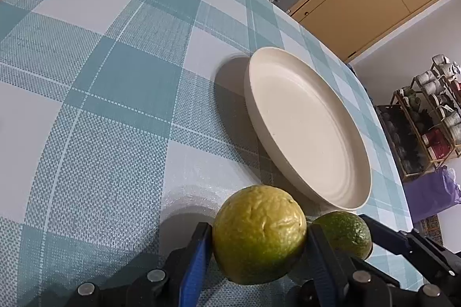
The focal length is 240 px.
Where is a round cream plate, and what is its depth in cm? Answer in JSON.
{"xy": [301, 122], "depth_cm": 26.1}
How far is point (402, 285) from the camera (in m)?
0.30
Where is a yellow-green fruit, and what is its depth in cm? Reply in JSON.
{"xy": [260, 227], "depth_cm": 9.9}
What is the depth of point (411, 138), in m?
1.57
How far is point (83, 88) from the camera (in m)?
0.12
